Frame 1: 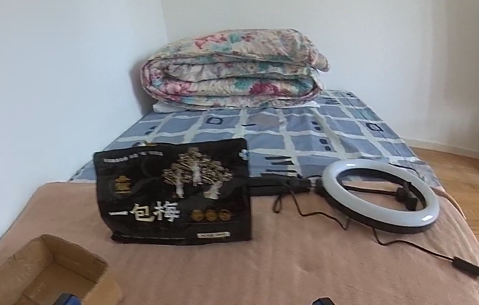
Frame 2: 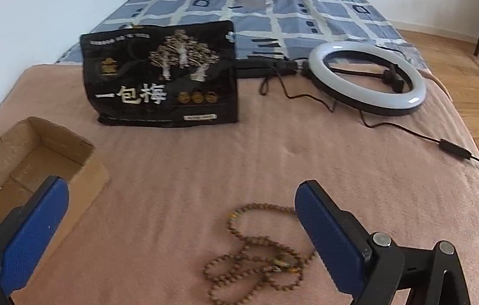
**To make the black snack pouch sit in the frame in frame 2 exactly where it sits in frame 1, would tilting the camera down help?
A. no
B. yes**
A. no

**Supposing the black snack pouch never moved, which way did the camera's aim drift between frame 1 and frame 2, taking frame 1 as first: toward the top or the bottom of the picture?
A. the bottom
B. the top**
A. the bottom

